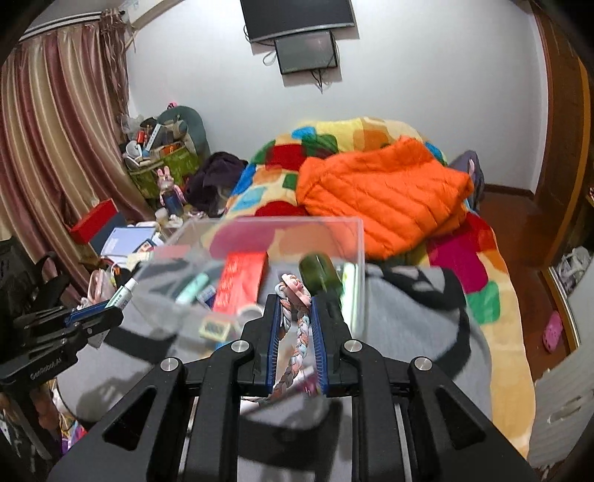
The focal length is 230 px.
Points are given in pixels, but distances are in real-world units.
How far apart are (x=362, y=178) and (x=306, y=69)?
4.023 feet

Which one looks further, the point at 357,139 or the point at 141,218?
the point at 141,218

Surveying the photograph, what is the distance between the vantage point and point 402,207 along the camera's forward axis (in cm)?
44.3

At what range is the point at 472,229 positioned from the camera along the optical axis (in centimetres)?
47.4

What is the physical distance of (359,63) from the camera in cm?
114.7

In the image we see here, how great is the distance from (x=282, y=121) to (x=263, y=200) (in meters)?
1.196

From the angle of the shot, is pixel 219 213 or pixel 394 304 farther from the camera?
pixel 219 213

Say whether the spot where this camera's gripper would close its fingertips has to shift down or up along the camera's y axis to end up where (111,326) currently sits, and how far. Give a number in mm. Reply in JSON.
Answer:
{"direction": "down", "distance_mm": 35}

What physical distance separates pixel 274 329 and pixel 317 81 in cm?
171.8

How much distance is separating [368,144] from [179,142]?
154.1cm

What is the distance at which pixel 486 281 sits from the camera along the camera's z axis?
1.179 ft

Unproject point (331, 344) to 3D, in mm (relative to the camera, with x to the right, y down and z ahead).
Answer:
(15, 38, 82)

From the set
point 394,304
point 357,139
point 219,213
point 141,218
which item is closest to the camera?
point 394,304

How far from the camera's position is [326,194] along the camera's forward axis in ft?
1.874

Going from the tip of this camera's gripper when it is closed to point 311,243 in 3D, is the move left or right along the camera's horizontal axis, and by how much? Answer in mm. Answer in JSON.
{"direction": "right", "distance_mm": 25}

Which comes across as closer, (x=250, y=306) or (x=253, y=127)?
(x=250, y=306)

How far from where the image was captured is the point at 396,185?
0.482 meters

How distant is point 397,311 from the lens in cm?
22.9

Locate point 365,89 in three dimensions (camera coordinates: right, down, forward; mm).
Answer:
(511, -1101, 1272)

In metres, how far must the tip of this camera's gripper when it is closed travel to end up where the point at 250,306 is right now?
0.122

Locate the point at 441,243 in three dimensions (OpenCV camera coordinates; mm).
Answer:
(350, -6, 458)

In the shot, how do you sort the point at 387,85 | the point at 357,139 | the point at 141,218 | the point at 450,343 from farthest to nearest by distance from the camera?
1. the point at 141,218
2. the point at 387,85
3. the point at 357,139
4. the point at 450,343

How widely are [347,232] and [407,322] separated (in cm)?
13.1

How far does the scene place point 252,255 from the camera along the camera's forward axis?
315mm

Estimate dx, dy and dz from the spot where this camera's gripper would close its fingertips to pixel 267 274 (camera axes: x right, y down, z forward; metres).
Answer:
(-0.036, 0.003, 0.189)

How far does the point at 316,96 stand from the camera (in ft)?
4.559

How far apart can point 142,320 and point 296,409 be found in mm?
246
